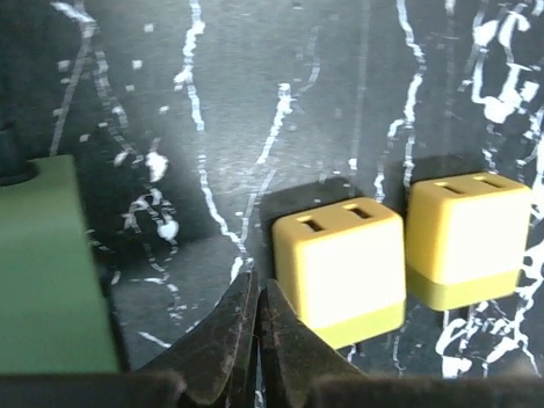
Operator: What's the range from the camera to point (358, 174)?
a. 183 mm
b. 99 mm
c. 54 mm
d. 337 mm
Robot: a. 183 mm
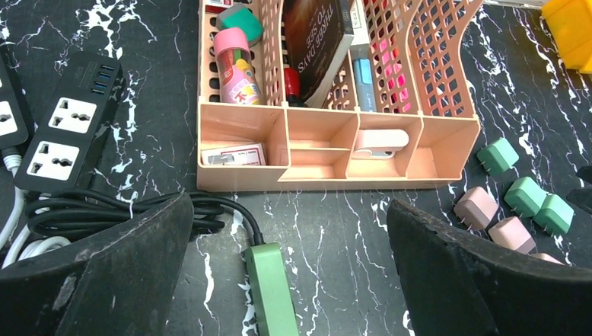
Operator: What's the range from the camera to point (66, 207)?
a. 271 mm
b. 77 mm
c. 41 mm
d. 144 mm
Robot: a. 271 mm
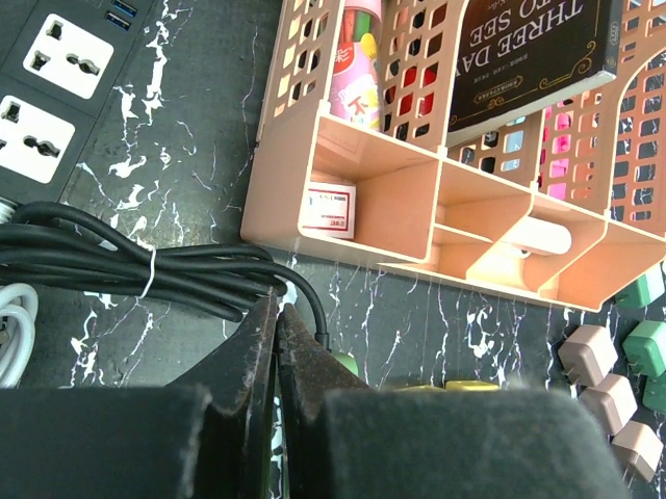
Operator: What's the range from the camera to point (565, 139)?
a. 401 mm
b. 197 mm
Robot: a. 401 mm
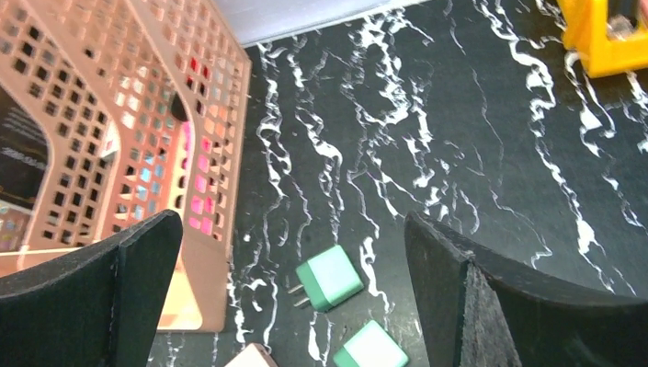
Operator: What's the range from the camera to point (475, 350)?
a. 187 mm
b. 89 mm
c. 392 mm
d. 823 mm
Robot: b. 89 mm
